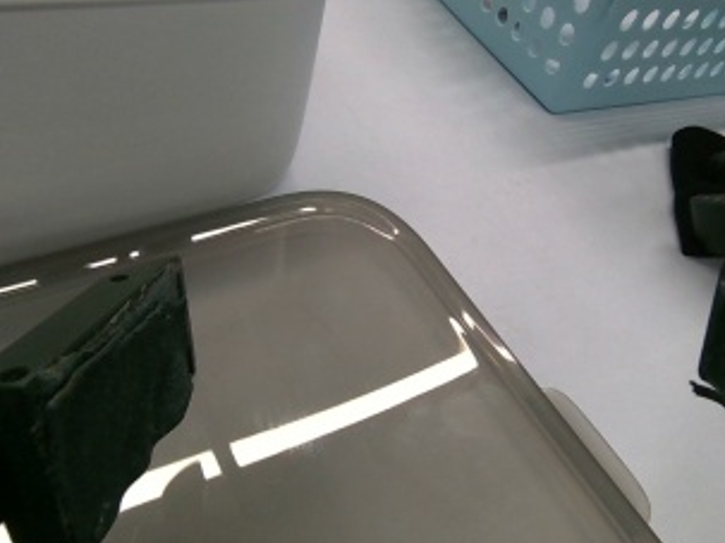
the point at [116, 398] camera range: 7cm.
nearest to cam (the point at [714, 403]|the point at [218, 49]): The point at [218, 49].
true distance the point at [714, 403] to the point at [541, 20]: 19cm.
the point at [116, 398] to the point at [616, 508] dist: 13cm.
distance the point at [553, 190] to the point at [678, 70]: 13cm.
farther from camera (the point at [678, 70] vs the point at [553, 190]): The point at [678, 70].
